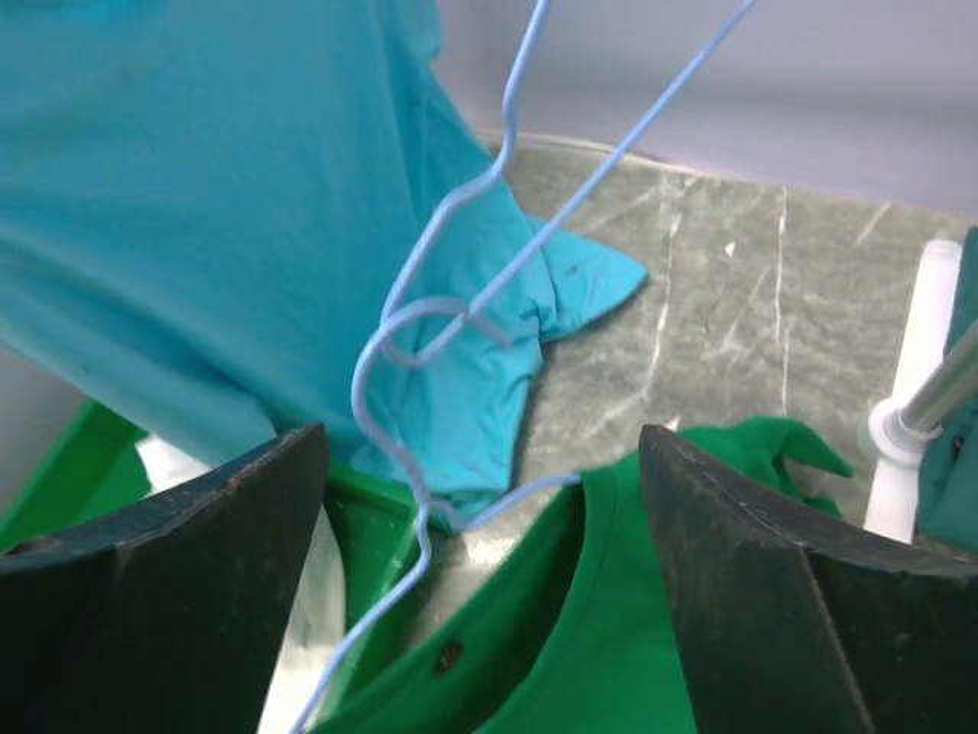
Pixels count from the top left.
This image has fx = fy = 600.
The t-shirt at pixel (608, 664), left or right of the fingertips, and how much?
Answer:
Around 7.0 cm right.
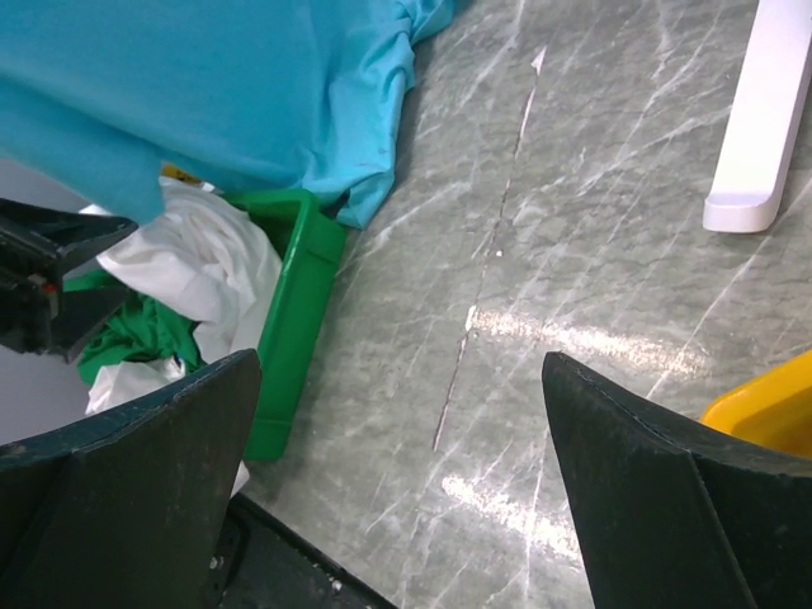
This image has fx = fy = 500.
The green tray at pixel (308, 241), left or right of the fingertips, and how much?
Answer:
Around 8.8 cm left.
